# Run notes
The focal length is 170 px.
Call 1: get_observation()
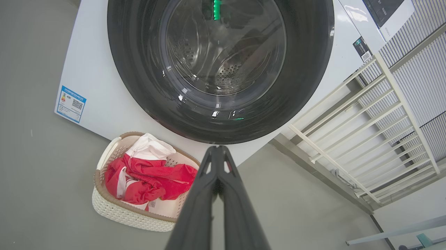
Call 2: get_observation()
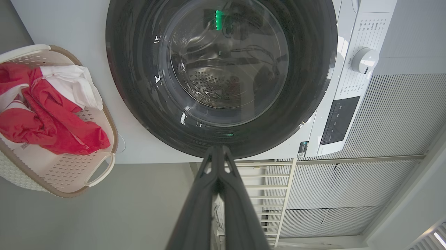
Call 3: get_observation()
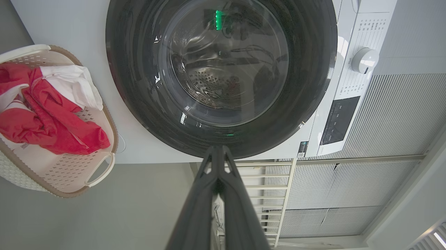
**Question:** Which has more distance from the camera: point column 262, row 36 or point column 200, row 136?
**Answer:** Point column 200, row 136

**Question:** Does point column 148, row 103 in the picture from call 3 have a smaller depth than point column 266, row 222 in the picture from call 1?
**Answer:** Yes

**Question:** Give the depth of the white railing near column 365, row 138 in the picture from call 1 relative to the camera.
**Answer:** 1.741 metres

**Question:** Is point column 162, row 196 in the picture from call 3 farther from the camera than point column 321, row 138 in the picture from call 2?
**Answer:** Yes

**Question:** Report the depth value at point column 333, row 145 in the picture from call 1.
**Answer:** 1.784 metres

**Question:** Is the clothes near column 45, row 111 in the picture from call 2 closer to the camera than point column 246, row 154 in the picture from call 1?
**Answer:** Yes

